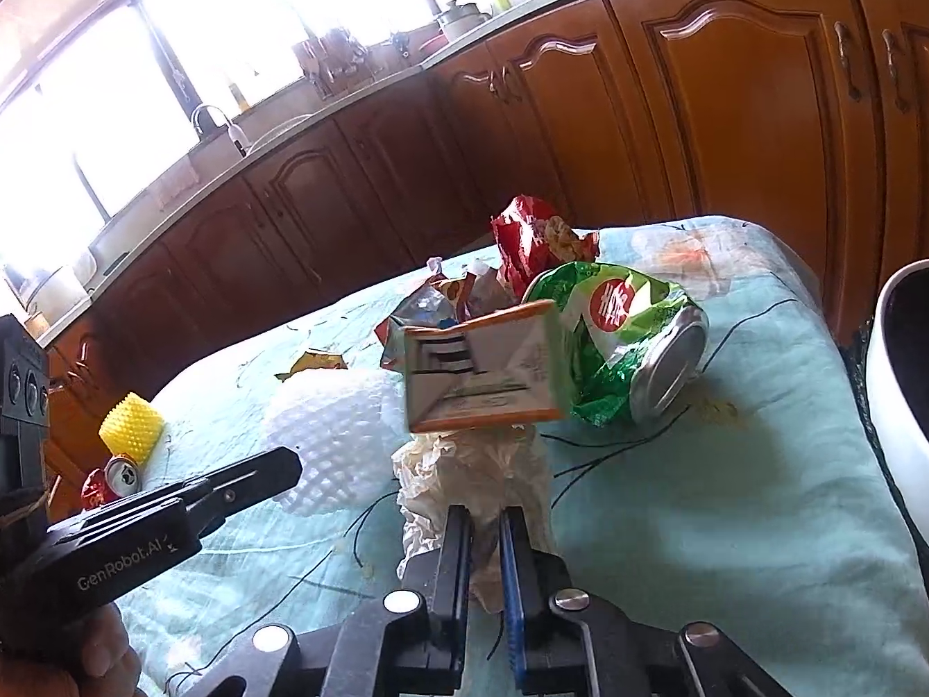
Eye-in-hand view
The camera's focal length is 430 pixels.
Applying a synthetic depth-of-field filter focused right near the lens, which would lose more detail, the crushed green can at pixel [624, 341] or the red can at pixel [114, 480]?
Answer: The red can.
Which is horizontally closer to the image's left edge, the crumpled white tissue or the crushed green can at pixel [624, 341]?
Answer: The crumpled white tissue.
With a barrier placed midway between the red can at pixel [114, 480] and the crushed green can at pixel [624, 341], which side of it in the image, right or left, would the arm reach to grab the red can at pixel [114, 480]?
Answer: Left.
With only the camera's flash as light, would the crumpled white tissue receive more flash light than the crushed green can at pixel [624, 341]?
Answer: Yes.
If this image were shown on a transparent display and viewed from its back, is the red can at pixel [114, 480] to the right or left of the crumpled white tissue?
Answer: Right.
